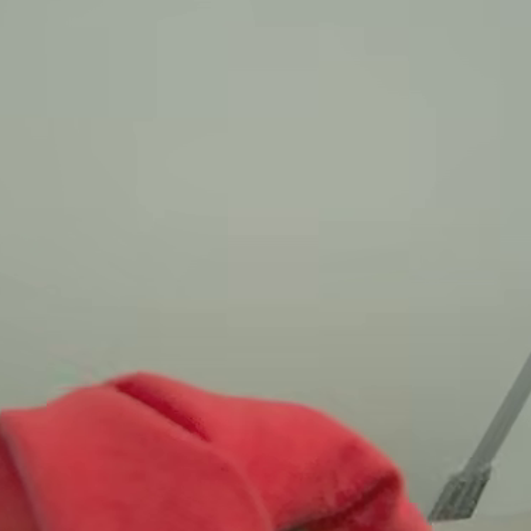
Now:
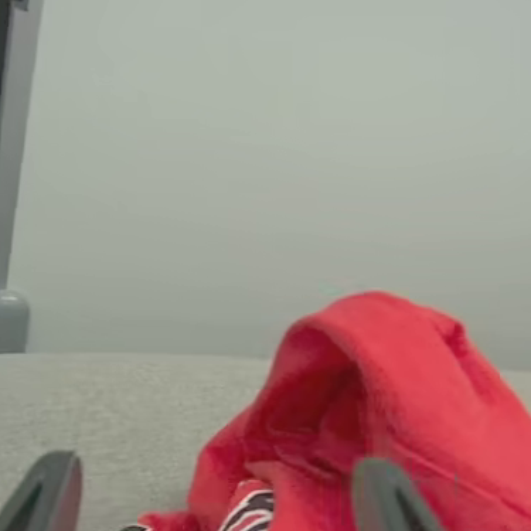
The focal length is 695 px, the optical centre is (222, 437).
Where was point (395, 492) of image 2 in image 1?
moved
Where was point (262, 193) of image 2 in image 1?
[23, 371]
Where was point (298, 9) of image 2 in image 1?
[33, 203]
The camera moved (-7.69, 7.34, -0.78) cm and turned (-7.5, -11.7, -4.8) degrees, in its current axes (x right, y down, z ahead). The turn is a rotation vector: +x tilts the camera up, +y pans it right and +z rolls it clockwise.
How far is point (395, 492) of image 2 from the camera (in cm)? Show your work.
In image 1: it moved, so can't triangulate
Estimated depth ≈ 9.9 cm
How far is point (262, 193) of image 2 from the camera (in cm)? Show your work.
In image 1: (23, 371)
Lens distortion: small
Corrected for the turn = (23, 371) rotated by (7.5, 11.7, 4.8) degrees = (177, 271)
Parallax in x = 177 - 262 = -85 px
Pixels from centre = 177 - 222 = -45 px
Depth = (focal length * move right - pixels from centre * move ahead) / parallax = (695 * (-7.69) - (-45) * (-0.78)) / (-85) = (-5344.55 - 35.1) / (-85) = -5379.65 / (-85) = 63.3 cm
